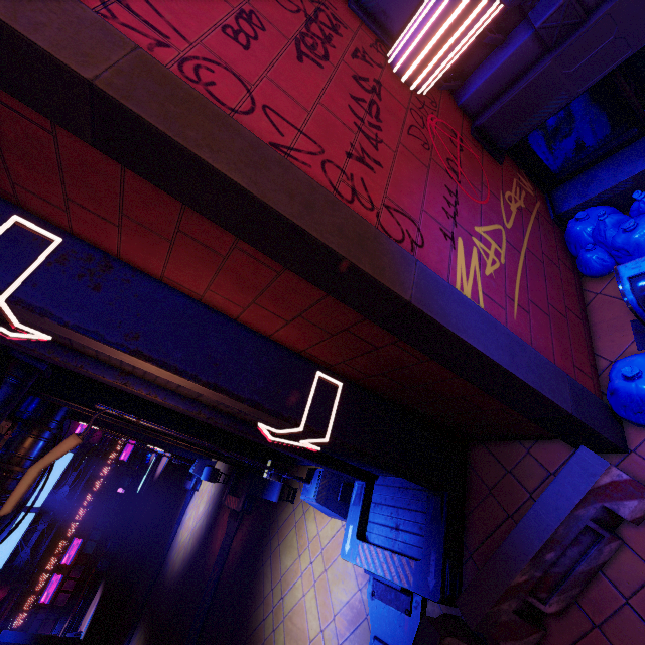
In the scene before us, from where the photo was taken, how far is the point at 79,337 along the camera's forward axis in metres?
3.43

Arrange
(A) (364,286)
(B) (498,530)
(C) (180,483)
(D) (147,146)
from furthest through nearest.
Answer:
(C) (180,483), (B) (498,530), (A) (364,286), (D) (147,146)

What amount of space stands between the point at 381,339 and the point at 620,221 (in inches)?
172

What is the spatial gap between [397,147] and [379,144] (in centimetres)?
31

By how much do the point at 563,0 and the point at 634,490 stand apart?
5.72 metres

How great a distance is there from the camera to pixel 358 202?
300cm

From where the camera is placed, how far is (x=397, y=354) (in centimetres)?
386

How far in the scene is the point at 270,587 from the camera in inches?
340

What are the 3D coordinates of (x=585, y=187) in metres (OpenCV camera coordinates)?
(4.54, -2.33, 5.58)

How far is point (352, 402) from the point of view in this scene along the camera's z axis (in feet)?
15.9

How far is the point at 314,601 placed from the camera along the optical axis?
7098mm

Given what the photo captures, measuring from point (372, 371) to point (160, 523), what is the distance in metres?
24.7

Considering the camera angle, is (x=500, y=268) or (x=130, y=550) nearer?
(x=500, y=268)

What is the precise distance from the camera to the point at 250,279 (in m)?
3.37

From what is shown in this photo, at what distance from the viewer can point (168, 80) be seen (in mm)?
2088

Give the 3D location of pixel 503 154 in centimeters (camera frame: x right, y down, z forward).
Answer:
(302, -280, 539)

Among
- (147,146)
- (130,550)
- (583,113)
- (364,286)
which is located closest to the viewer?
(147,146)

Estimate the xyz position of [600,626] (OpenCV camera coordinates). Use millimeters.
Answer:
(3030, 3316, 3520)

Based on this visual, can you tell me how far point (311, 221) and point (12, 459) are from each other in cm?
1614

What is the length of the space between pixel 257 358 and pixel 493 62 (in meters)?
5.36

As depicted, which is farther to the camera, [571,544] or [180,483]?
[180,483]

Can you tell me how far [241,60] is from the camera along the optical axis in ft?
9.05
